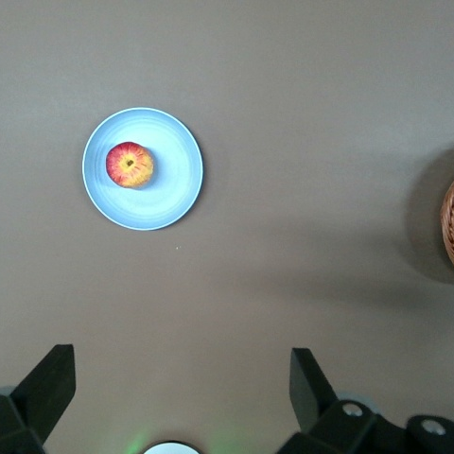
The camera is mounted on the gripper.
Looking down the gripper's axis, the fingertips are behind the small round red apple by 41 centimetres.
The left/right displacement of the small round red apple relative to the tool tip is 11 centimetres left.
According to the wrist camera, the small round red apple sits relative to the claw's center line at 14 centimetres up.
